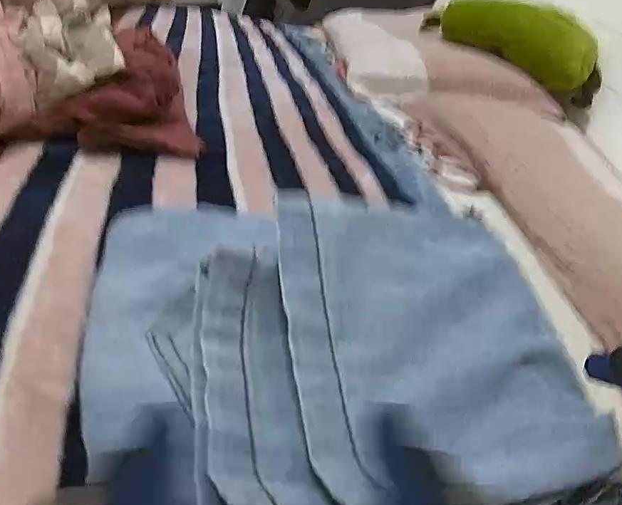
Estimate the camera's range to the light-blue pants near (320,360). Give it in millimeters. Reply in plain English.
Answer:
The distance from the camera to the light-blue pants near (320,360) is 165 mm.
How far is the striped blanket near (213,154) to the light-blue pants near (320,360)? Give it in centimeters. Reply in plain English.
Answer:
The distance separating the striped blanket near (213,154) and the light-blue pants near (320,360) is roughly 29.3 cm.
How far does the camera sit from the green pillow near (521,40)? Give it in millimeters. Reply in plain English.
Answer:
The green pillow near (521,40) appears at a camera distance of 761 mm.
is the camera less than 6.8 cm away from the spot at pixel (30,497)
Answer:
No.
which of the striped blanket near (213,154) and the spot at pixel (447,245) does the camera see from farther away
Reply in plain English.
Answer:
Between the striped blanket near (213,154) and the spot at pixel (447,245), the one lying at greater depth is the striped blanket near (213,154).
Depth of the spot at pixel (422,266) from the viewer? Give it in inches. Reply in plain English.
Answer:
The distance between the lens and the spot at pixel (422,266) is 8.7 in.
